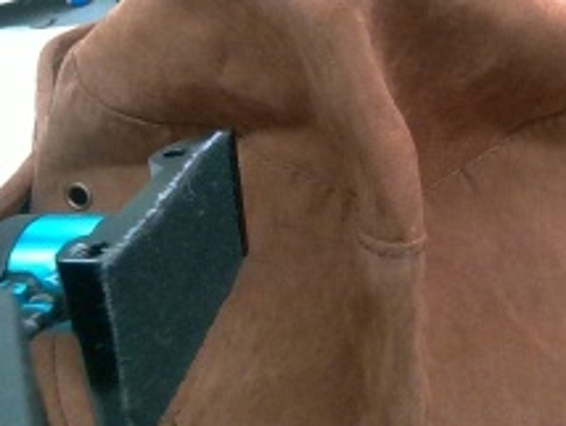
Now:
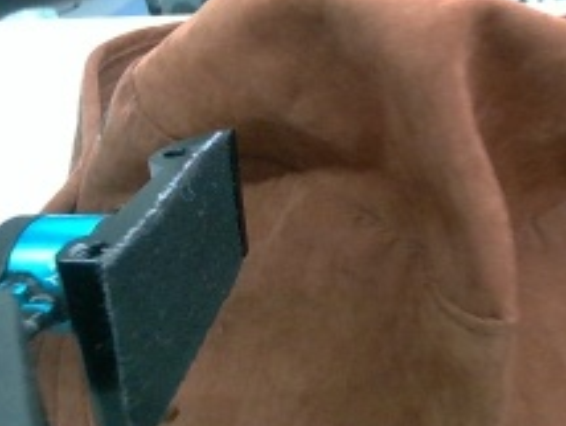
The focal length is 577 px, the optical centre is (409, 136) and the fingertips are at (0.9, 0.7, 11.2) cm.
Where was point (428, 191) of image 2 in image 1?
[345, 135]
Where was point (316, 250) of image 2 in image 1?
[257, 208]
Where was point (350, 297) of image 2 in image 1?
[292, 249]
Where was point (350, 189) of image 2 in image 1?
[285, 147]
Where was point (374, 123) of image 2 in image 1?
[298, 78]
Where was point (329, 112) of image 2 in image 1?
[257, 72]
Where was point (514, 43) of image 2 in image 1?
out of view
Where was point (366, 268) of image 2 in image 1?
[304, 221]
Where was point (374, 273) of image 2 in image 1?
[312, 225]
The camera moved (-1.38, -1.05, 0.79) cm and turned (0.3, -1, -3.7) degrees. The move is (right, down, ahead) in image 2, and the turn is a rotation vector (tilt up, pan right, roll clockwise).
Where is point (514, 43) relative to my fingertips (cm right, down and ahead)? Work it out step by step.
Match in image 1: out of view, so can't triangulate
Estimated depth ≈ 11.9 cm
Right of the camera = (x - centre x) · depth / focal length = (514 - 409) · 11.9 / 577 = 2.2 cm
Down from the camera = (y - centre y) · depth / focal length = (43 - 136) · 11.9 / 577 = -1.9 cm
Offset = (right, down, depth) - fingertips = (2.2, -1.9, 11.9) - (0.9, 0.7, 11.2) = (1.3, -2.6, 0.7) cm
Between the fingers? no
